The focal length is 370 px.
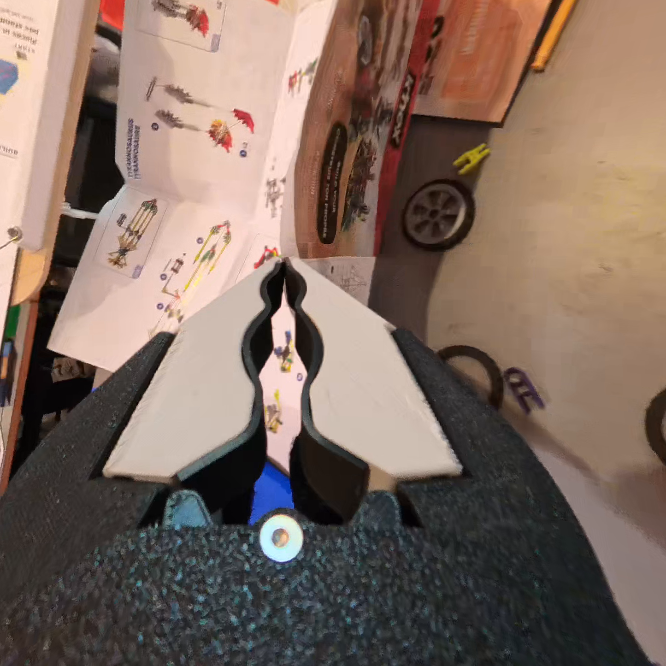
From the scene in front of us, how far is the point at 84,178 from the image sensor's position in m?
1.08

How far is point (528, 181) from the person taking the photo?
21.5 centimetres

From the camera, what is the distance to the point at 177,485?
6.2cm

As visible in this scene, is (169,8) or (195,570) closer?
(195,570)

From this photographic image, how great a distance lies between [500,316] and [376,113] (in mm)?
133

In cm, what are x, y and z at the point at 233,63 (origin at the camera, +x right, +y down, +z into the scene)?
(-8.8, -23.7, 29.7)

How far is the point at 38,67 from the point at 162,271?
0.18 meters

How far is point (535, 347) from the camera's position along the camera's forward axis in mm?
216

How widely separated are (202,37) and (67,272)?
5.024 feet

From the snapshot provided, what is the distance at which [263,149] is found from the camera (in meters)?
0.33

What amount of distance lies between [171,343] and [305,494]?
0.762 ft

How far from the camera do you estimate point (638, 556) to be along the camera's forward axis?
195 millimetres

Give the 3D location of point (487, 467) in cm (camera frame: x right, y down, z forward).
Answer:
(2.6, 2.3, 7.0)

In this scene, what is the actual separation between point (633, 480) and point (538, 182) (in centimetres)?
15.2

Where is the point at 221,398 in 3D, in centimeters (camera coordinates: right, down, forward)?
(-2.4, 1.3, 7.6)

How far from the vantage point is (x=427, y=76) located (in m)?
0.24

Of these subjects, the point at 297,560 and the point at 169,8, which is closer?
the point at 297,560

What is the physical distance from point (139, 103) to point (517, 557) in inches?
14.98

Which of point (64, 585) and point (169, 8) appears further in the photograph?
point (169, 8)

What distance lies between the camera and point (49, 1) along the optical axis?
21.7 centimetres

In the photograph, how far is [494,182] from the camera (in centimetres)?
22.5
